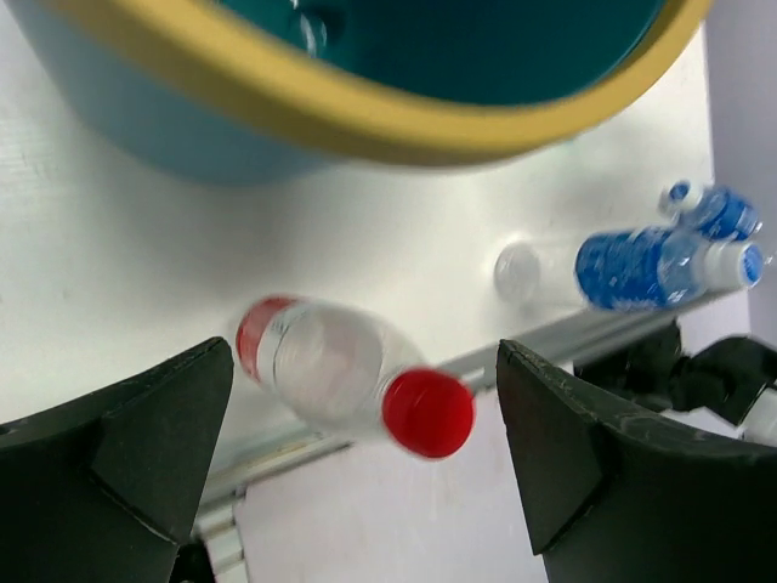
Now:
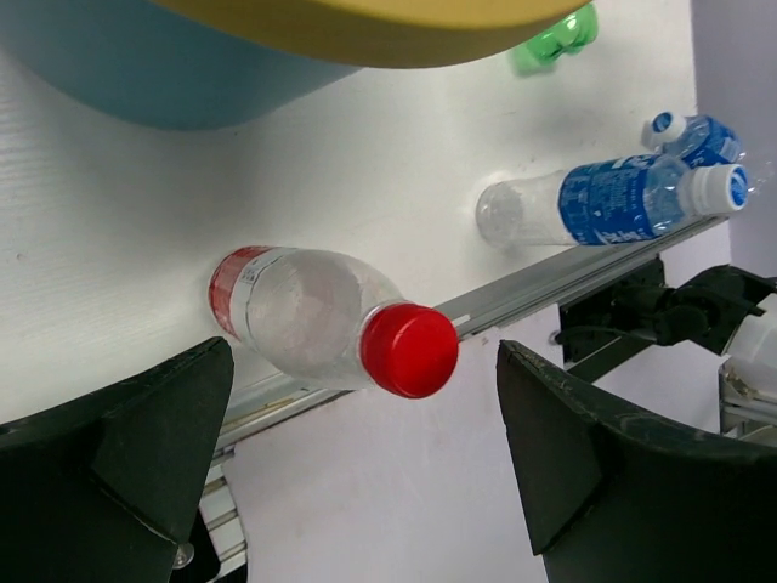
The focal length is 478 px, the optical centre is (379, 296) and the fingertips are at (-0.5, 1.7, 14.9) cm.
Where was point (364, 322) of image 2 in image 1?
[387, 383]
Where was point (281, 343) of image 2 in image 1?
[304, 392]
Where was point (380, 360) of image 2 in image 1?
[400, 419]
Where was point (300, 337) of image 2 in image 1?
[323, 388]
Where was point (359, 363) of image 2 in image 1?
[380, 419]
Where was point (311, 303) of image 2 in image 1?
[335, 357]
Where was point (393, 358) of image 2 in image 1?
[413, 419]
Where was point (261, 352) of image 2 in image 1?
[284, 400]
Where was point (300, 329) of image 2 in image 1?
[323, 381]
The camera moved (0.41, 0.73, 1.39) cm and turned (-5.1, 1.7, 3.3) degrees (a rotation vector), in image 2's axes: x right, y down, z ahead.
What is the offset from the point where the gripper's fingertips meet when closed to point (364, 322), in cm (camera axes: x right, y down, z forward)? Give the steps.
In image 1: (387, 383)
Lens distortion: small, but there's too little parallax to triangulate reliably
Depth by eye ≈ 16.8 cm
Right of the camera = (x − centre x) × depth ÷ focal length = (364 − 379) × 16.8 ÷ 478 = -0.5 cm
Down from the camera = (y − centre y) × depth ÷ focal length = (322 − 296) × 16.8 ÷ 478 = 0.9 cm
Offset = (right, down, depth) − fingertips = (-0.5, 0.9, 16.8) − (-0.5, 1.7, 14.9) = (0.0, -0.8, 1.9) cm
Between the fingers? no
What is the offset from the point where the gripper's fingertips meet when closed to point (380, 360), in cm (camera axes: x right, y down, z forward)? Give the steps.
In image 1: (400, 419)
Lens distortion: small, but there's too little parallax to triangulate reliably
Depth by eye ≈ 15.4 cm
Right of the camera = (x − centre x) × depth ÷ focal length = (380 − 379) × 15.4 ÷ 478 = 0.0 cm
Down from the camera = (y − centre y) × depth ÷ focal length = (360 − 296) × 15.4 ÷ 478 = 2.1 cm
Offset = (right, down, depth) − fingertips = (0.0, 2.1, 15.4) − (-0.5, 1.7, 14.9) = (0.5, 0.4, 0.5) cm
Between the fingers? yes
